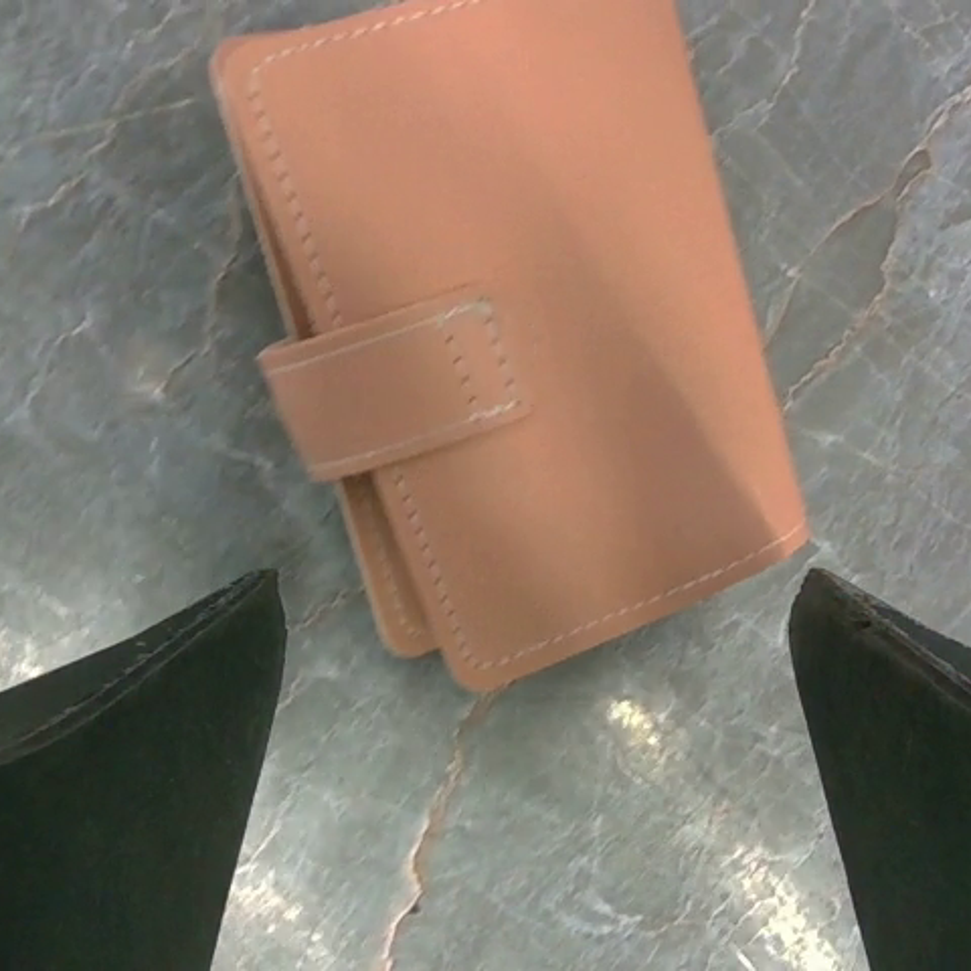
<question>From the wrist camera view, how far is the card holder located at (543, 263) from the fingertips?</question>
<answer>0.053 metres.</answer>
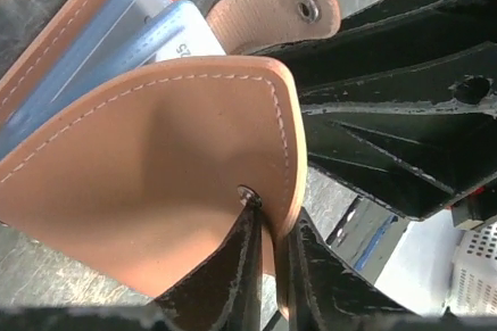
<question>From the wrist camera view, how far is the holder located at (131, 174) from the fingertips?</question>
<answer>0.048 metres.</answer>
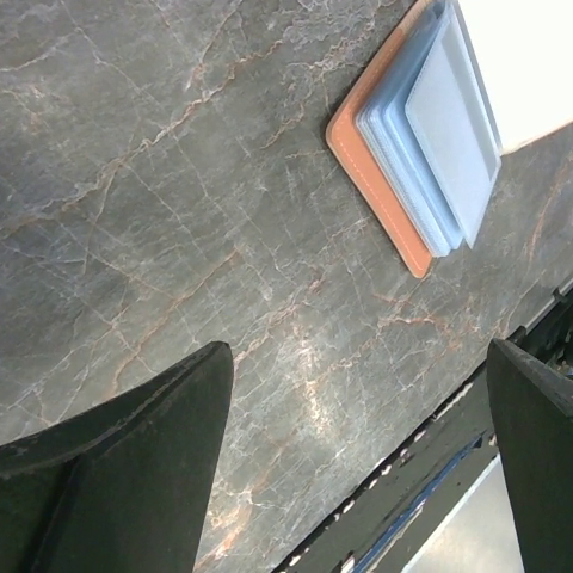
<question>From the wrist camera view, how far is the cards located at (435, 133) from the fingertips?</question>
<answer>0.109 metres.</answer>
